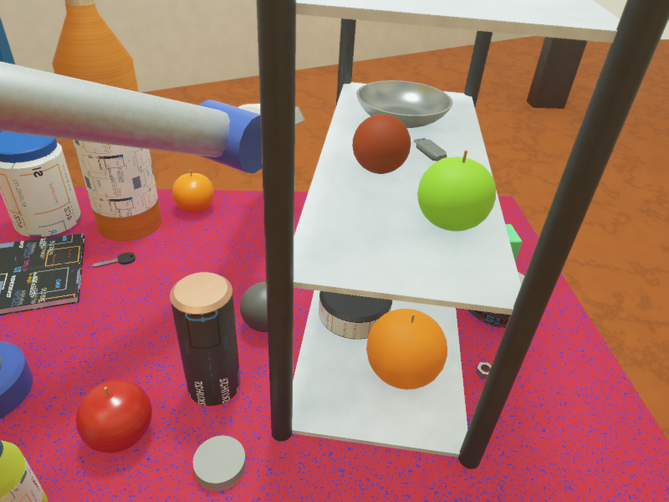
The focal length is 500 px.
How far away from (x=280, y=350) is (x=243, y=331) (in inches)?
7.67

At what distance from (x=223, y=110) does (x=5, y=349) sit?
0.324 m

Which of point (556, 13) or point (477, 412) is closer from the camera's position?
point (556, 13)

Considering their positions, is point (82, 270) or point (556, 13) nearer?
point (556, 13)

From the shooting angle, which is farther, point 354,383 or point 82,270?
point 82,270

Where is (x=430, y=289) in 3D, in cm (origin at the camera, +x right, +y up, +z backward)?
(7.0, -2.8, -36.7)

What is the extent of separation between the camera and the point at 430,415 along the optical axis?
49.9cm

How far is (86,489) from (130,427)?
63mm

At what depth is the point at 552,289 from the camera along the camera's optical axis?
332mm

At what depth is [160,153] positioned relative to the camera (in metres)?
2.464

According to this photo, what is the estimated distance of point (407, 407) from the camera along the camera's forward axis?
504mm

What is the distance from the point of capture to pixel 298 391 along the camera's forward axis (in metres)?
0.513

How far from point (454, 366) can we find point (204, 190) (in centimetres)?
43.1

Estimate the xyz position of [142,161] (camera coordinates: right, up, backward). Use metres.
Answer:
(-0.251, 0.118, -0.660)

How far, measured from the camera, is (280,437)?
18.50 inches

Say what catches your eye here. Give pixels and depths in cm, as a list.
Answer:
- ball (381, 144): 46.3 cm
- bowl (405, 101): 64.2 cm
- can (206, 337): 43.7 cm
- key (120, 259): 66.6 cm

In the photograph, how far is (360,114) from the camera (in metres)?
0.622

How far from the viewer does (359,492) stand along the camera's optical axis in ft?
1.440
